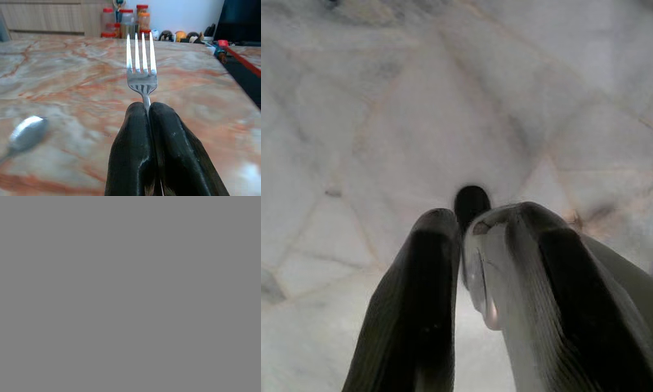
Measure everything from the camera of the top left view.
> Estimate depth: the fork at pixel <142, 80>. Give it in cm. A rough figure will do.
13 cm
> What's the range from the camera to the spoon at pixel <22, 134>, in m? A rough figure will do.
0.22 m
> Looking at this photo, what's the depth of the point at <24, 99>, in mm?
324 mm
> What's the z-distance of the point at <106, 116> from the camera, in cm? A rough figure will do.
28 cm
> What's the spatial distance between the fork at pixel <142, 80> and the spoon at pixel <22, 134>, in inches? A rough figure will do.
7 in
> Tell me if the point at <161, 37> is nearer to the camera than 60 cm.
no
